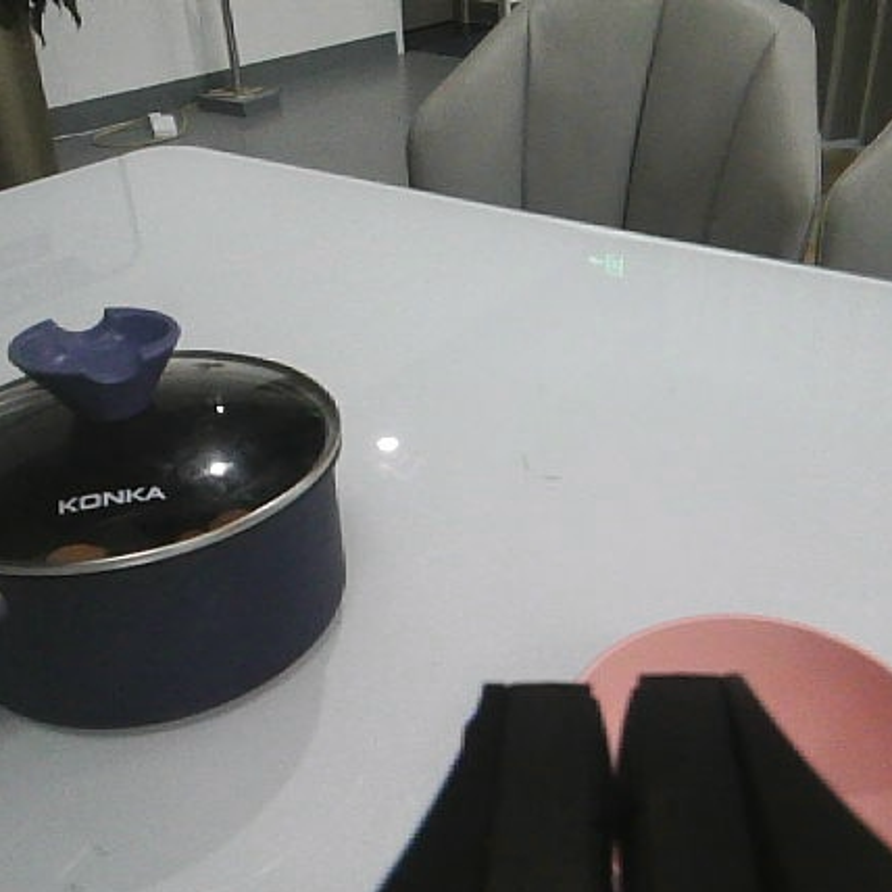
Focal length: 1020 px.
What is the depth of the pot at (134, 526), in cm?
40.3
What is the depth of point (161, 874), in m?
0.356
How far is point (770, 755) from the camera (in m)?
0.093
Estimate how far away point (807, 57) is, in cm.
108.0
